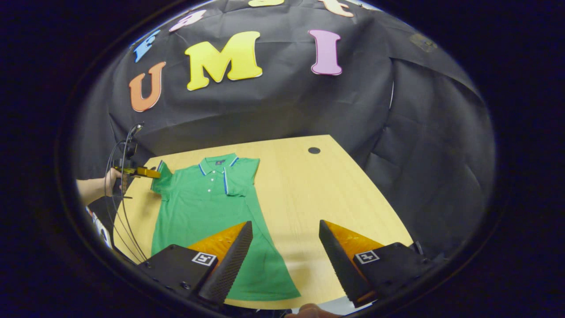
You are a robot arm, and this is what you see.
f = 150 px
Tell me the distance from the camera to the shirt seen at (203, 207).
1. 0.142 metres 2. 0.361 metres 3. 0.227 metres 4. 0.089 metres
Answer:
2. 0.361 metres
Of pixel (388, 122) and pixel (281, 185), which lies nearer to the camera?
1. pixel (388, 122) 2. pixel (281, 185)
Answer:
2. pixel (281, 185)
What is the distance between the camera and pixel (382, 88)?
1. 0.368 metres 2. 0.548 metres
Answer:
2. 0.548 metres
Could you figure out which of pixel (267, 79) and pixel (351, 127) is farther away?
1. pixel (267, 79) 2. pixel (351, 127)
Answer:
2. pixel (351, 127)
